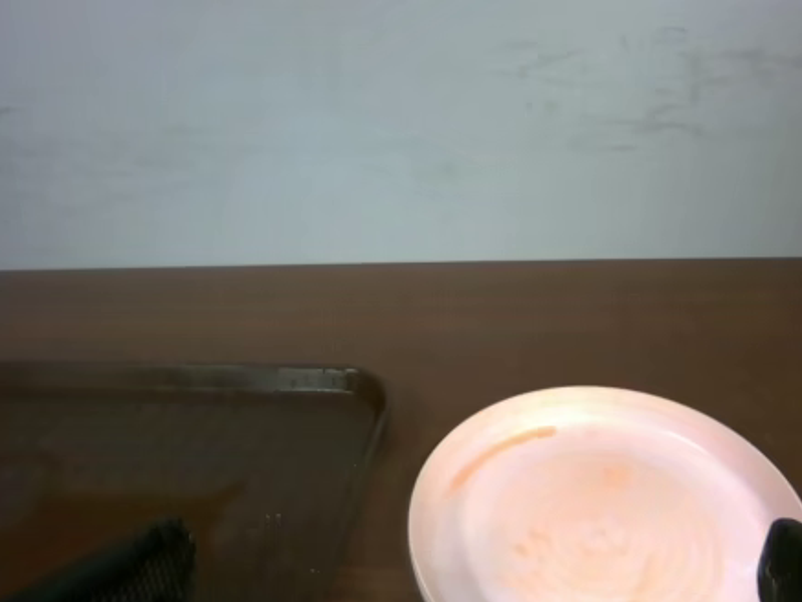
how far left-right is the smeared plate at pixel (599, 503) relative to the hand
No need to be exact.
right: 6 cm
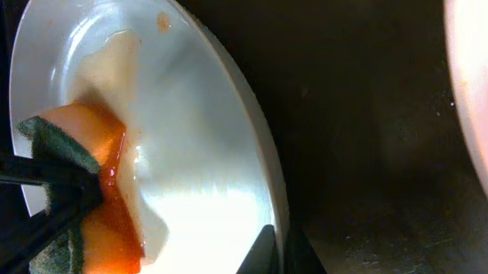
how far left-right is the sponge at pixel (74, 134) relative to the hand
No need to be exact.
left: 11 cm
